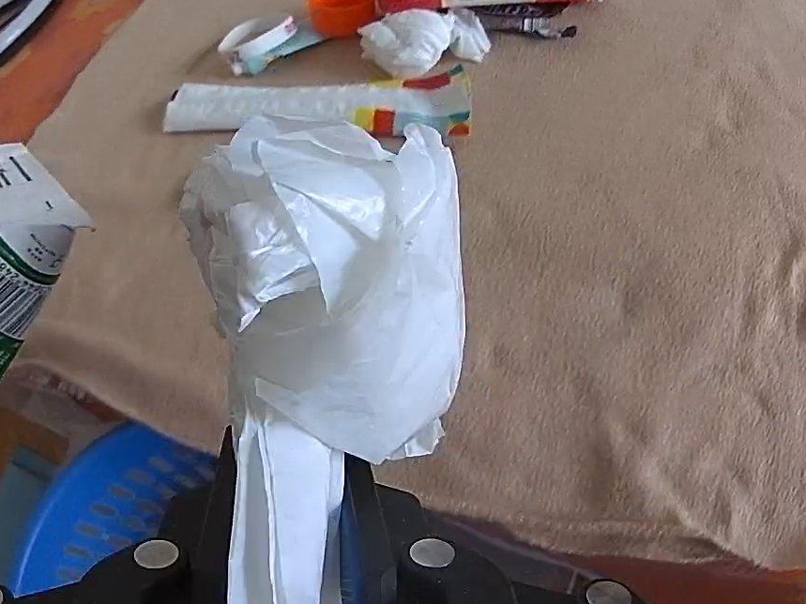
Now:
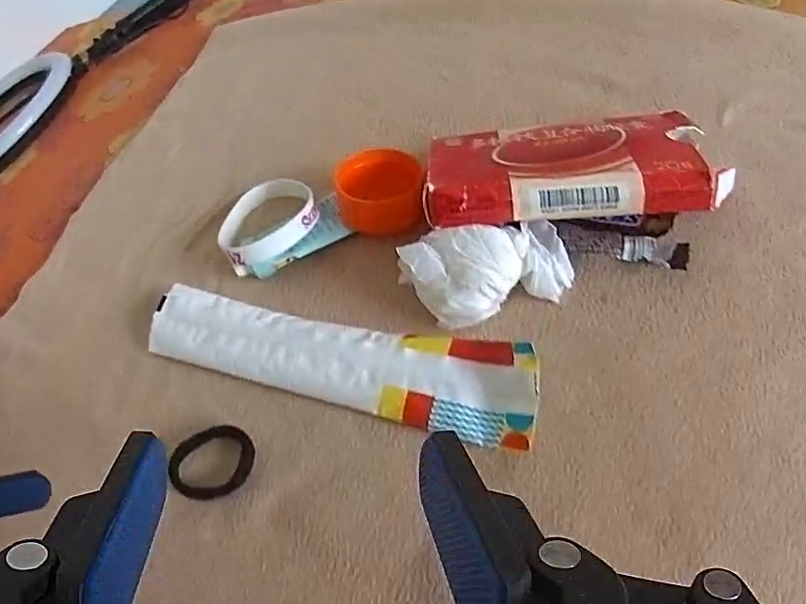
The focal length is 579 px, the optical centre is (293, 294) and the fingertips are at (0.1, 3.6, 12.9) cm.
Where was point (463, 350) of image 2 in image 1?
[412, 83]
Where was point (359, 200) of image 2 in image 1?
[328, 9]
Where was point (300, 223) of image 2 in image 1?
[283, 30]
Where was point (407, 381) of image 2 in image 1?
[374, 104]
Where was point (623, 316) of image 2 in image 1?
[529, 68]
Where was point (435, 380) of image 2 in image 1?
[395, 101]
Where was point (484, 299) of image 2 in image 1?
[425, 53]
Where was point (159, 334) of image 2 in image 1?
[173, 115]
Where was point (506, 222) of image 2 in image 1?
[436, 7]
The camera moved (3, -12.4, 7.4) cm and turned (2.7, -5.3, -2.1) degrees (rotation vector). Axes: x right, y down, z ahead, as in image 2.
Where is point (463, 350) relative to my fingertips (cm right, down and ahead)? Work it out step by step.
In image 1: (412, 83)
Lens distortion: too large to triangulate
Depth ~ 22.9 cm
Right of the camera ~ 6.9 cm
Down from the camera ~ 2.3 cm
Offset = (right, down, depth) - fingertips = (6.9, 2.3, 22.9) - (0.1, 3.6, 12.9) = (6.8, -1.3, 10.0) cm
Would closing now pinch that exact spot? no
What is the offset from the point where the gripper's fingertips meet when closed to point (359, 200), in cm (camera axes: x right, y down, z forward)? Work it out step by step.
In image 1: (328, 9)
Lens distortion: too large to triangulate
Depth ~ 27.7 cm
Right of the camera = (x - centre x) * depth / focal length = (359 - 293) * 27.7 / 579 = 3.2 cm
Down from the camera = (y - centre y) * depth / focal length = (200 - 294) * 27.7 / 579 = -4.5 cm
Offset = (right, down, depth) - fingertips = (3.2, -4.5, 27.7) - (0.1, 3.6, 12.9) = (3.1, -8.1, 14.8) cm
Would closing now pinch that exact spot? no
